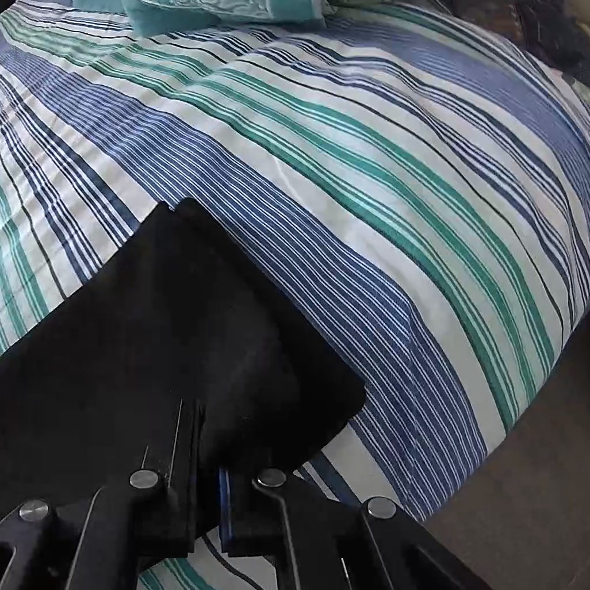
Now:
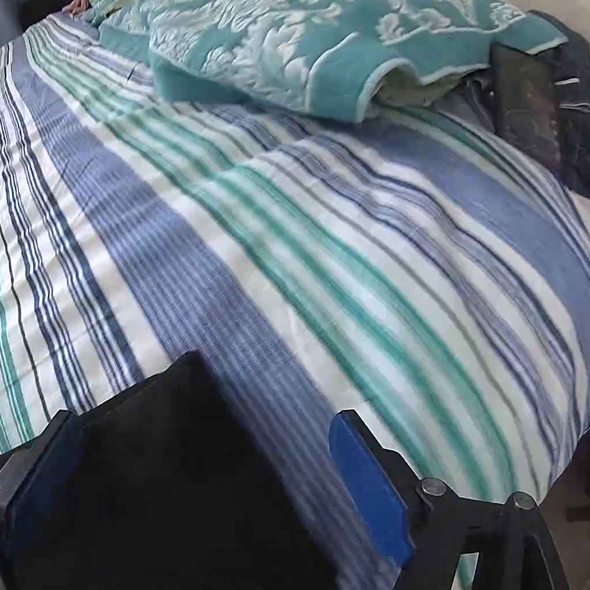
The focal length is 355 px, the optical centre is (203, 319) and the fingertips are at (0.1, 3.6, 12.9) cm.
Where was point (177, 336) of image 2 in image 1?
[176, 195]
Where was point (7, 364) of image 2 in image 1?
[22, 267]
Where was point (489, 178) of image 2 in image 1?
[451, 49]
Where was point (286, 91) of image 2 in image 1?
[247, 2]
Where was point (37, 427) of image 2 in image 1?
[52, 306]
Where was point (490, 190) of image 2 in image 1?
[451, 57]
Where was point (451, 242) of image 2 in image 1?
[416, 92]
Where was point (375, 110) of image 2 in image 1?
[332, 7]
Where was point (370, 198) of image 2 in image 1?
[337, 72]
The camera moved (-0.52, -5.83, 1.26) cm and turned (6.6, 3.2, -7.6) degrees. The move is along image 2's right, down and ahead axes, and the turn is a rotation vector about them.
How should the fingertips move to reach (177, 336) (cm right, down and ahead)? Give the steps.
In image 1: (176, 195)
Lens distortion: small
With the camera's turn undone = (176, 195) rotated by (-6.6, -3.2, 7.6) degrees = (171, 235)
Parallax in y = 235 - 336 = -101 px
Pixels from centre = 235 - 319 = -84 px
Depth = (focal length · move down - pixels from centre · move ahead) / parallax = (355 · (-5.83) - (-84) · 1.26) / (-101) = (-2069.65 - (-105.84)) / (-101) = -1963.81 / (-101) = 19.4 cm
Right of the camera = (x - centre x) · depth / focal length = (177 - 203) · 19.4 / 355 = -1.4 cm
Down from the camera = (y - centre y) · depth / focal length = (336 - 319) · 19.4 / 355 = 0.9 cm
Offset = (right, down, depth) - fingertips = (-1.4, 0.9, 19.4) - (0.1, 3.6, 12.9) = (-1.5, -2.7, 6.5) cm
Between the fingers? no
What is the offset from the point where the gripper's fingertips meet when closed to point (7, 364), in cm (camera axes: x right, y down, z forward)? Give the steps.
In image 1: (22, 267)
Lens distortion: too large to triangulate
Estimated depth ≈ 20.7 cm
Right of the camera ≈ -12.9 cm
Down from the camera ≈ 3.0 cm
Offset = (right, down, depth) - fingertips = (-12.9, 3.0, 20.7) - (0.1, 3.6, 12.9) = (-13.0, -0.6, 7.8) cm
Between the fingers? no
